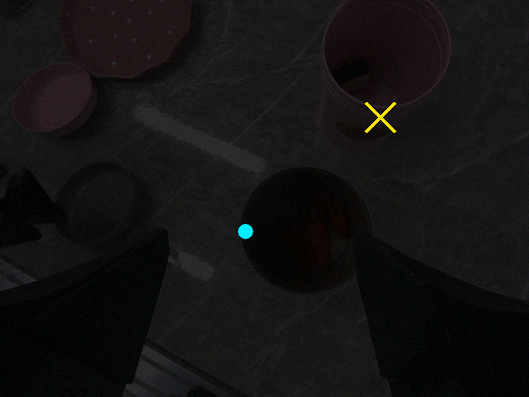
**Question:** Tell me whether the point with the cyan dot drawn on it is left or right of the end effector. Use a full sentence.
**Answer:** Horizontally, the point with the cyan dot drawn on it is offset from the gripper to the left.

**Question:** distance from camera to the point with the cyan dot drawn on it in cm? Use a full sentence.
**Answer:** The point with the cyan dot drawn on it lies at roughly 26.7 cm from the camera.

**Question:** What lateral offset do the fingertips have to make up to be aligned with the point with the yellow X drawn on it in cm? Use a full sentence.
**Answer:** Taken left-right from the claw, the point with the yellow X drawn on it is located 9.8 cm to the right.

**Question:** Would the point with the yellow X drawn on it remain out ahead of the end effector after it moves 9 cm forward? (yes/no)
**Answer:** yes

